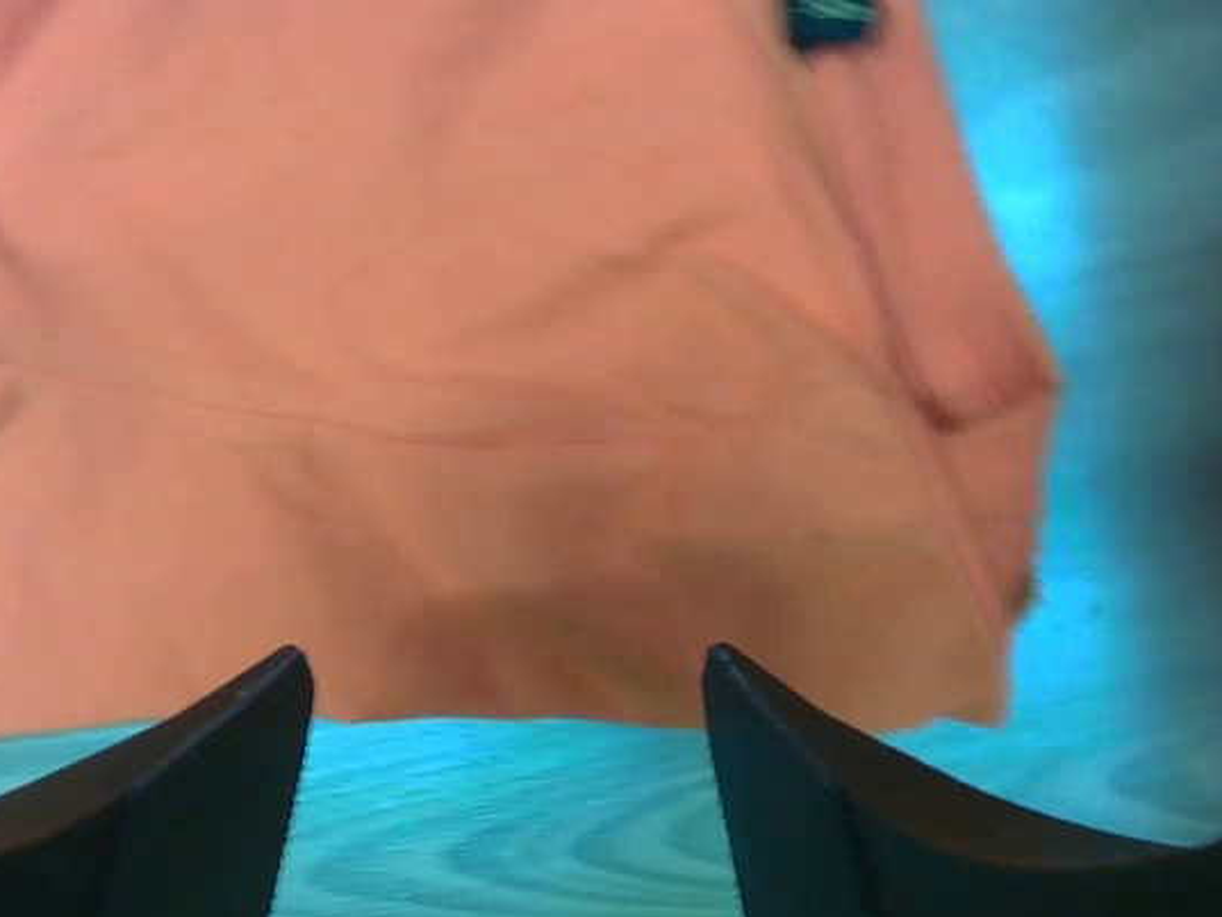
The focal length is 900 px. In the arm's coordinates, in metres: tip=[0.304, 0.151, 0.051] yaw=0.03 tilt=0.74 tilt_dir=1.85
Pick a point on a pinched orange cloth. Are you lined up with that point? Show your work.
Pinched orange cloth: pixel (499, 353)
Spot straight below the gripper: (550, 616)
Error right in the image ~ -0.009 m
Error up in the image ~ 0.053 m
Image right, in the arm's axes = (cos(yaw), sin(yaw)) = (cos(0.03), sin(0.03)) = (1.000, 0.030)
Image up, in the arm's axes = (-sin(yaw), cos(yaw)) = (-0.030, 1.000)
Move = error right * image right + error up * image up = -0.009 * (1.000, 0.030) + 0.053 * (-0.030, 1.000) = (-0.011, 0.053) m
New position = tip + move = (0.304, 0.151) + (-0.011, 0.053) = (0.293, 0.204) m
Distance to move = sqrt((-0.011)**2 + 0.053**2) = 0.054 m
Lined up (within 0.02 m)? 0.054 >= 0.02, so no
